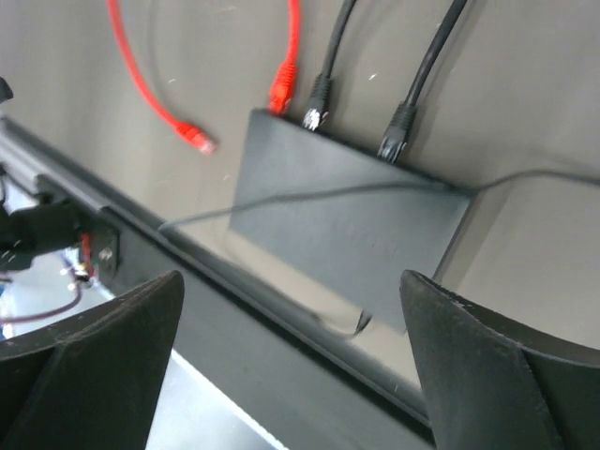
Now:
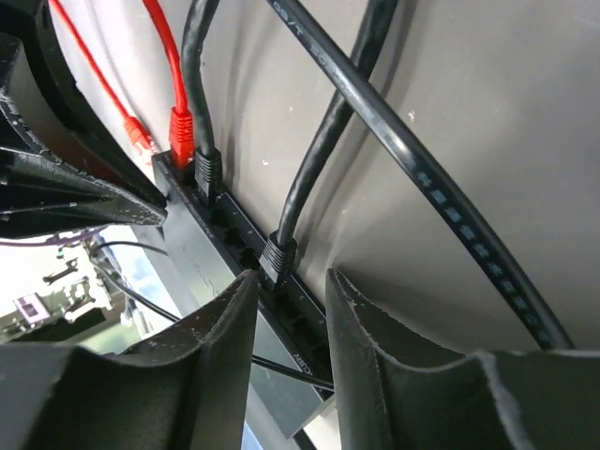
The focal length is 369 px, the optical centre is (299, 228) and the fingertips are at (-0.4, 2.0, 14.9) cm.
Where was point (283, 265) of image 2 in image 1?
[410, 125]
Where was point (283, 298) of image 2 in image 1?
[404, 166]
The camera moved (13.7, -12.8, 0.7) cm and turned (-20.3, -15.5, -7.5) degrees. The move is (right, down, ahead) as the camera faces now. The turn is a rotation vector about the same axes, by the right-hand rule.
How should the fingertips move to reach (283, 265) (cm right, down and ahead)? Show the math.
In image 1: (410, 125)
Lens distortion: small
Corrected for the turn = (410, 125) rotated by (20.3, 15.5, 7.5) degrees = (599, -41)
Disparity in x = 599 − 283 = 316 px
Pixels from centre = 599 − 299 = 300 px
Depth = (focal length × move right − pixels from centre × move ahead) / disparity = (369 × 13.7 − 300 × 0.7) / 316 = (5055.3 − 210) / 316 = 4845.3 / 316 = 15.3 cm
Right of the camera = (x − centre x) × depth / focal length = (283 − 299) × 15.3 / 369 = -0.7 cm
Down from the camera = (y − centre y) × depth / focal length = (265 − 228) × 15.3 / 369 = 1.5 cm
Offset = (right, down, depth) − fingertips = (-0.7, 1.5, 15.3) − (-0.4, 2.0, 14.9) = (-0.3, -0.5, 0.4) cm
Between the fingers? maybe
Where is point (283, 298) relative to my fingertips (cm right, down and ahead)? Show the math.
In image 1: (404, 166)
Lens distortion: small
Corrected for the turn = (404, 166) rotated by (20.3, 15.5, 7.5) degrees = (570, 22)
Disparity in x = 570 − 283 = 287 px
Pixels from centre = 570 − 299 = 271 px
Depth = (focal length × move right − pixels from centre × move ahead) / disparity = (369 × 13.7 − 271 × 0.7) / 287 = (5055.3 − 189.7) / 287 = 4865.6 / 287 = 17.0 cm
Right of the camera = (x − centre x) × depth / focal length = (283 − 299) × 17.0 / 369 = -0.7 cm
Down from the camera = (y − centre y) × depth / focal length = (298 − 228) × 17.0 / 369 = 3.2 cm
Offset = (right, down, depth) − fingertips = (-0.7, 3.2, 17.0) − (-0.4, 2.0, 14.9) = (-0.3, 1.2, 2.1) cm
Between the fingers? no
